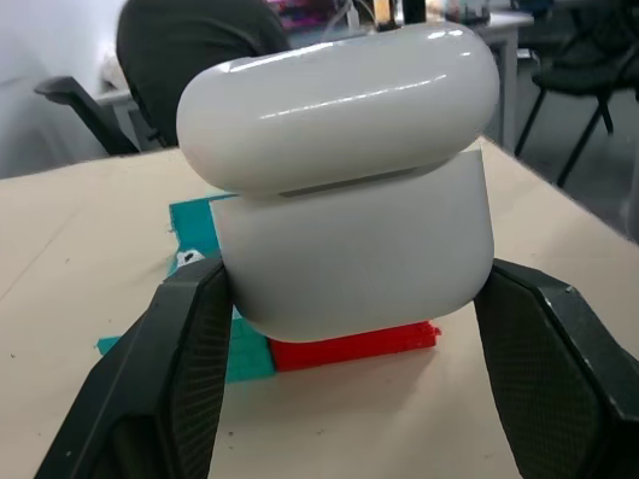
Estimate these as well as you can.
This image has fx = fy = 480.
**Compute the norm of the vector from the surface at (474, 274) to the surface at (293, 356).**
13.8 centimetres

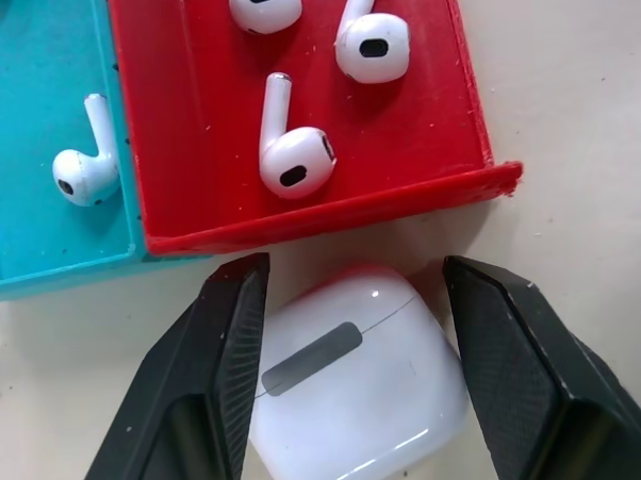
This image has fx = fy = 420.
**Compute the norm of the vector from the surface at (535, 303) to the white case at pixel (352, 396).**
4.3 centimetres

